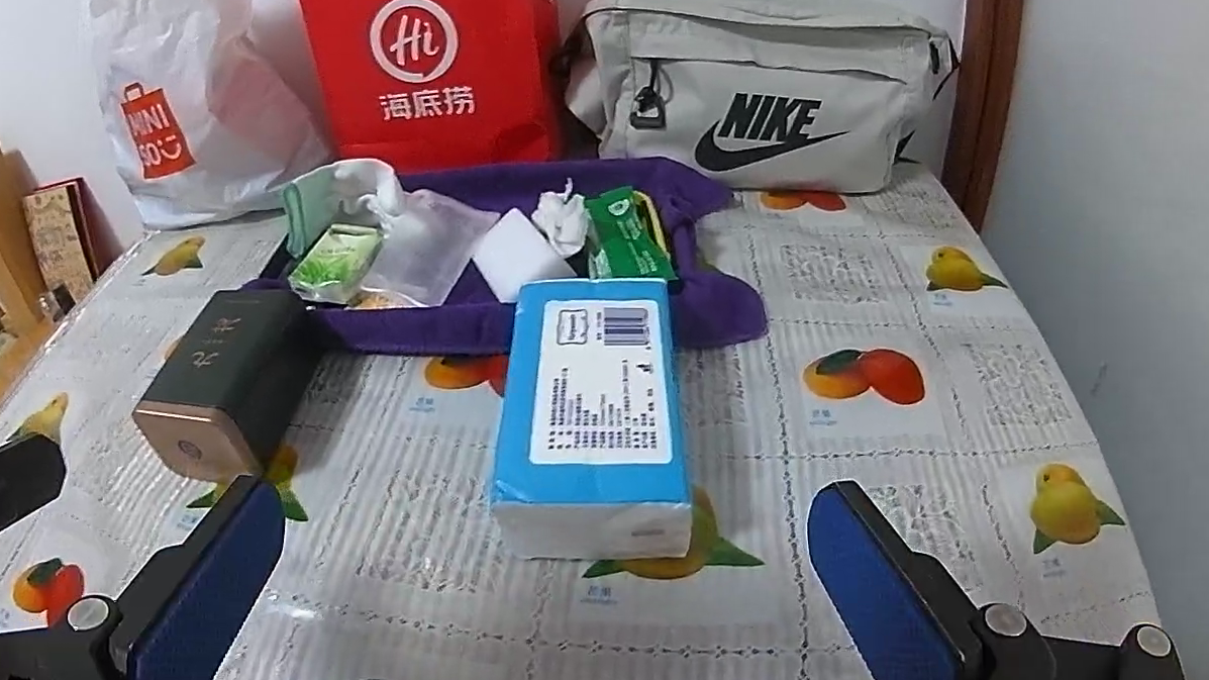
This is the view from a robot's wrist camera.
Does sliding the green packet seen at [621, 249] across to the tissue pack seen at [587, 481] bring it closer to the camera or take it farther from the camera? Closer
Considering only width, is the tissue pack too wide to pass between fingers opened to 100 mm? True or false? False
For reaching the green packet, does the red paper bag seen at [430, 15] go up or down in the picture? Down
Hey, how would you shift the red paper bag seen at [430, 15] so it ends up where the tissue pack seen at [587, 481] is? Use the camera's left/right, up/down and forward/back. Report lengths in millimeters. 124 mm right, 340 mm down and 249 mm back
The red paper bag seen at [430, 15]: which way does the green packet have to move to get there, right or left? Left
